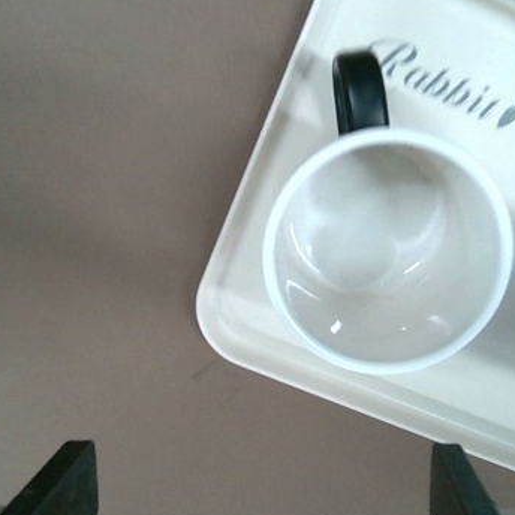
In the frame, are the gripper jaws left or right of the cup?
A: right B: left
B
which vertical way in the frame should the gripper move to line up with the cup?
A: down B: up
B
